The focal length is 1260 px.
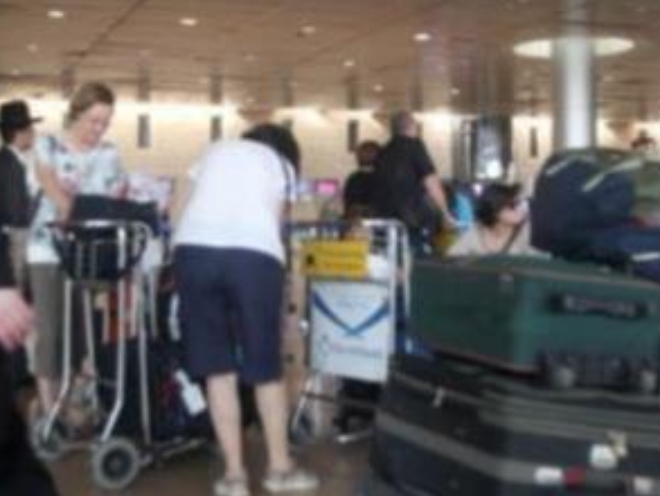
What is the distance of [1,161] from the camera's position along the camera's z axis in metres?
6.25

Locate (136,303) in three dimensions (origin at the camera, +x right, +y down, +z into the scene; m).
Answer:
(-0.82, 0.23, 5.34)

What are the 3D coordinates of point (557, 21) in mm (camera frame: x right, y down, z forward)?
(3904, -3897, 21548)

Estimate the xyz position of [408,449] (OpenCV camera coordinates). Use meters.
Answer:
(0.18, 0.45, 2.87)

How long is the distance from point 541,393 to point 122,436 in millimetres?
3118

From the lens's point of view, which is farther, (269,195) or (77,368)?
(77,368)

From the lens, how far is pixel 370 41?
24011 mm

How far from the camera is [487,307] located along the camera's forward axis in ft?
8.82

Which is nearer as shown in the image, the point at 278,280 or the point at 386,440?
the point at 386,440

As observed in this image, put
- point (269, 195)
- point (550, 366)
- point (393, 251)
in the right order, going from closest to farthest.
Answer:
point (550, 366) → point (269, 195) → point (393, 251)

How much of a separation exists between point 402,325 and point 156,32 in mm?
17964

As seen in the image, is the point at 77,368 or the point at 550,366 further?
the point at 77,368

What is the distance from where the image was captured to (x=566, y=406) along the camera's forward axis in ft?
8.30

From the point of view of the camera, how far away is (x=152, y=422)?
5.32 m

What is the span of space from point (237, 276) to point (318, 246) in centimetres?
121

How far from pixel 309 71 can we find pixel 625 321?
26.1 meters

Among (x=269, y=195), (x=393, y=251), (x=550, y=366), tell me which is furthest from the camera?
(x=393, y=251)

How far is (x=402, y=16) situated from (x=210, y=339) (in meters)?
17.2

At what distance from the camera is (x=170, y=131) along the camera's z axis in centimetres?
3814

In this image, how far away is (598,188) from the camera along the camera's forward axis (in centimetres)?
292

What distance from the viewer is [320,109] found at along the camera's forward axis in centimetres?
3750

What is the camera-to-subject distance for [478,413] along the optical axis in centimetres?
258

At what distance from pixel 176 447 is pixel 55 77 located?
2630 centimetres
